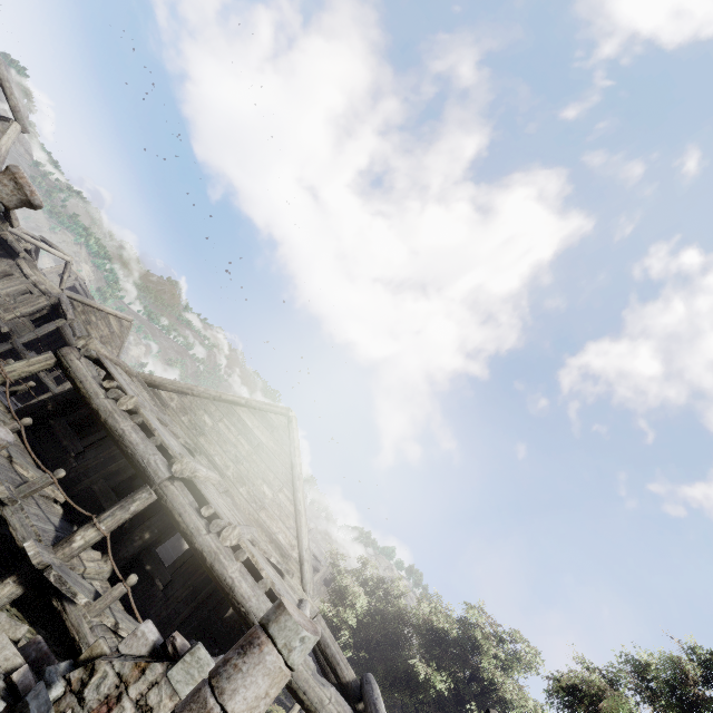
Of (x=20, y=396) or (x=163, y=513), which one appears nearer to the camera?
(x=163, y=513)

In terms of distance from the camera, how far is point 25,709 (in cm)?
374

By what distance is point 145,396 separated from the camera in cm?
1093

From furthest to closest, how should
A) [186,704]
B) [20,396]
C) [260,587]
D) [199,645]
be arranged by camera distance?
[20,396] → [260,587] → [199,645] → [186,704]

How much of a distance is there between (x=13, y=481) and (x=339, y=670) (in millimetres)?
8360

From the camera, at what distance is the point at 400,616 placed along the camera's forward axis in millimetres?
18328

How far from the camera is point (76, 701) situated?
432cm

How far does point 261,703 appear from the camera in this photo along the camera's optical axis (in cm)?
283

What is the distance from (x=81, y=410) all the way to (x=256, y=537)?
250 inches

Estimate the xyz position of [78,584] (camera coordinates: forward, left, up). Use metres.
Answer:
(6.46, 5.04, -4.13)

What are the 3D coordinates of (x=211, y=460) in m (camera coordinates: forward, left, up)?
(10.76, 4.39, -3.14)

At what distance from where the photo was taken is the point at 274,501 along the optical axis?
10453 mm

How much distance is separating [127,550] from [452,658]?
15.6 metres

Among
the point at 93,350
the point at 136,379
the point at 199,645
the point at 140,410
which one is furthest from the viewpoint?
the point at 136,379

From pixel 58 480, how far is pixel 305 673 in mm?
7615

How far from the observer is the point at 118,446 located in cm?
812

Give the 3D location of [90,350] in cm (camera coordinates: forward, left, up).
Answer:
(923, 688, 16)

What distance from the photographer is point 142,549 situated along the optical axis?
8.66 meters

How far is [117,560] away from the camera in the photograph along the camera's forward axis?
8.29m

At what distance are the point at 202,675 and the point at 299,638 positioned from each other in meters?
2.81

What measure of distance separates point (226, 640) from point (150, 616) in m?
14.4

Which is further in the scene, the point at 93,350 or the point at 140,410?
the point at 93,350

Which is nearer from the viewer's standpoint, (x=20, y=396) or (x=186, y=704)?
(x=186, y=704)
